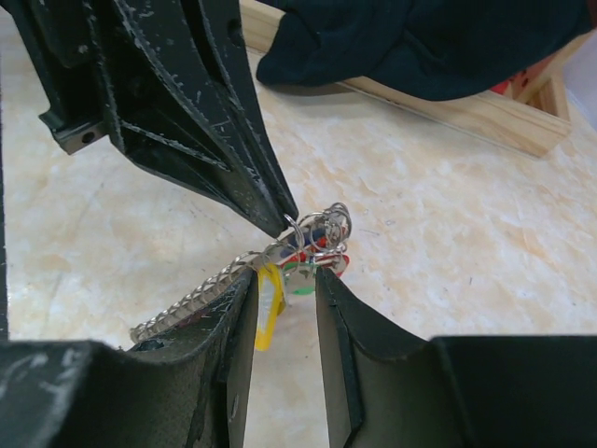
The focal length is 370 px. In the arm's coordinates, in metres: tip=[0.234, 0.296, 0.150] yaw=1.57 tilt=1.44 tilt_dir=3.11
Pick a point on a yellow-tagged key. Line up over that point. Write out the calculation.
Yellow-tagged key: pixel (270, 275)
Going straight down, the gripper lands at: (247, 355)
Offset right in the image ~ -0.004 m
Offset up in the image ~ 0.010 m
Image right, in the arm's axes = (cos(yaw), sin(yaw)) = (cos(1.57), sin(1.57)) = (0.001, 1.000)
Image up, in the arm's axes = (-sin(yaw), cos(yaw)) = (-1.000, 0.001)
Move = offset right * image right + offset up * image up = -0.004 * (0.001, 1.000) + 0.010 * (-1.000, 0.001) = (-0.010, -0.004) m
Goal = tip + move = (0.234, 0.296) + (-0.010, -0.004) = (0.224, 0.292) m
Length of the move = sqrt((-0.010)**2 + (-0.004)**2) = 0.011 m
Lined up to begin with (within 0.02 m)? 0.011 < 0.02, so yes
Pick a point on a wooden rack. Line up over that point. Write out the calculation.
Wooden rack: pixel (527, 120)
Going straight down, the gripper lands at: (247, 355)
Offset right in the image ~ 0.288 m
Offset up in the image ~ 0.254 m
Image right, in the arm's axes = (cos(yaw), sin(yaw)) = (cos(1.57), sin(1.57)) = (0.001, 1.000)
Image up, in the arm's axes = (-sin(yaw), cos(yaw)) = (-1.000, 0.001)
Move = offset right * image right + offset up * image up = 0.288 * (0.001, 1.000) + 0.254 * (-1.000, 0.001) = (-0.254, 0.288) m
Goal = tip + move = (0.234, 0.296) + (-0.254, 0.288) = (-0.020, 0.584) m
Length of the move = sqrt((-0.254)**2 + 0.288**2) = 0.384 m
Lined up to begin with (within 0.02 m)? 0.384 >= 0.02, so no
